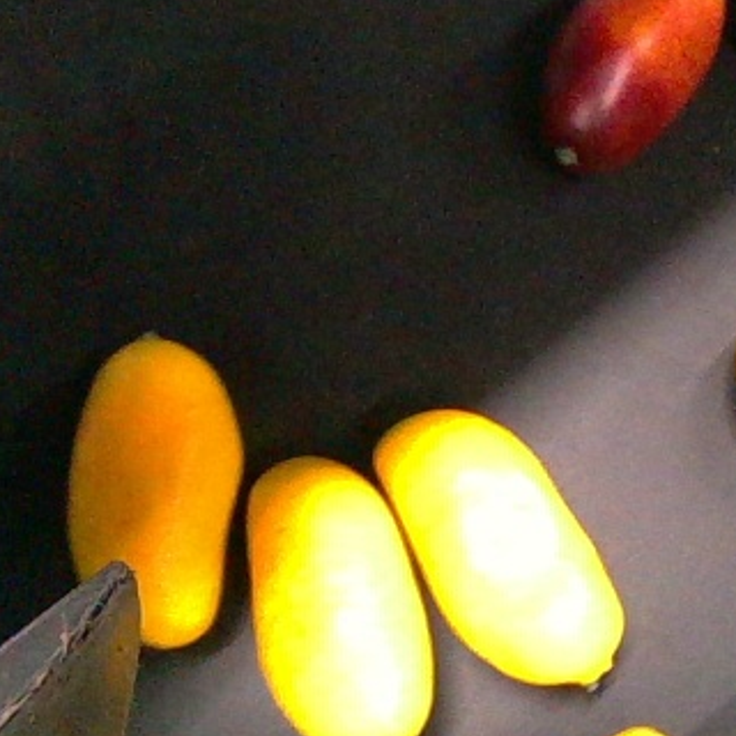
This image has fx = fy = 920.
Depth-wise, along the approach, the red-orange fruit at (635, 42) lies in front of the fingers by 32.0 centimetres.
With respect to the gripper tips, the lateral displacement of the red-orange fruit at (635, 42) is 7.1 centimetres right.
